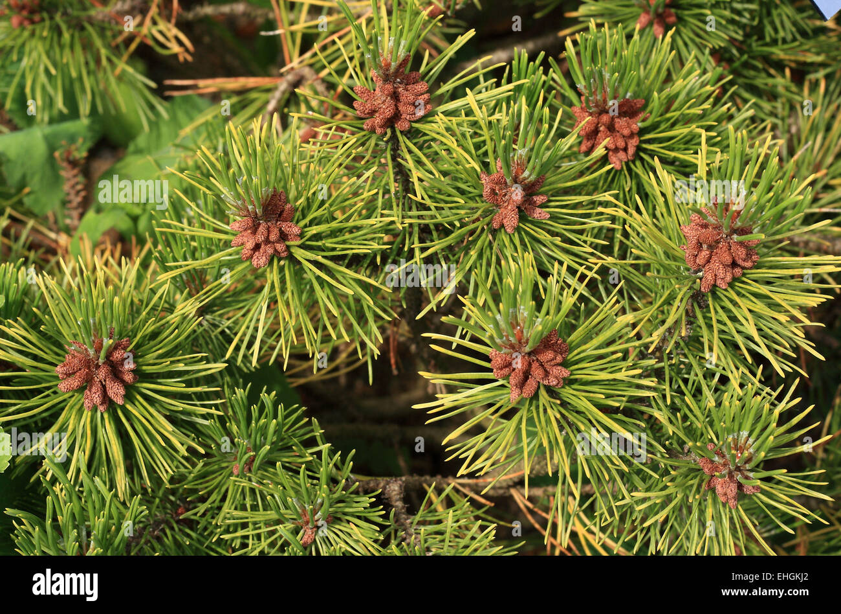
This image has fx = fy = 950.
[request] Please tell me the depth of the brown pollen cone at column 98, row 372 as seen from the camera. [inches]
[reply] 13.7 inches
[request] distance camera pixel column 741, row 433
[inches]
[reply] 13.3 inches
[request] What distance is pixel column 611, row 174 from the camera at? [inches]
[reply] 15.0 inches
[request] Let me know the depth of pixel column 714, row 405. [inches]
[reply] 13.3 inches
